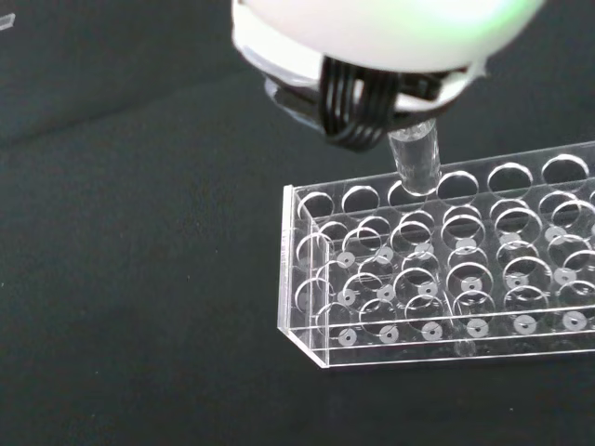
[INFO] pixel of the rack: column 390, row 307
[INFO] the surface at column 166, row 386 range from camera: 35.2 centimeters
